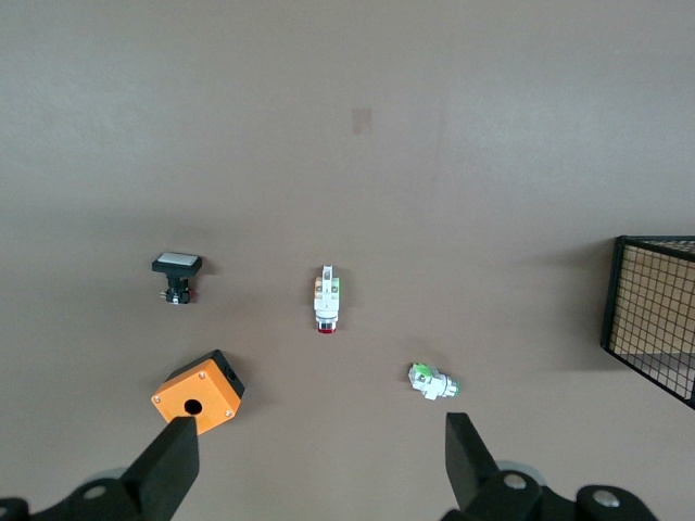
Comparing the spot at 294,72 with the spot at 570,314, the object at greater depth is the spot at 570,314.
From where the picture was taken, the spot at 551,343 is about 22.5 inches away.
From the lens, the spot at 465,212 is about 20.8 inches away.
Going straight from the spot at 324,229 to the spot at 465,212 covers 7.0 inches.
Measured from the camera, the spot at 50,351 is 21.7 inches away.
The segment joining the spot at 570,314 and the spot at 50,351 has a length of 27.3 inches.
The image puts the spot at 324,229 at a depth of 20.7 inches.
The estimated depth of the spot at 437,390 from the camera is 21.4 inches.
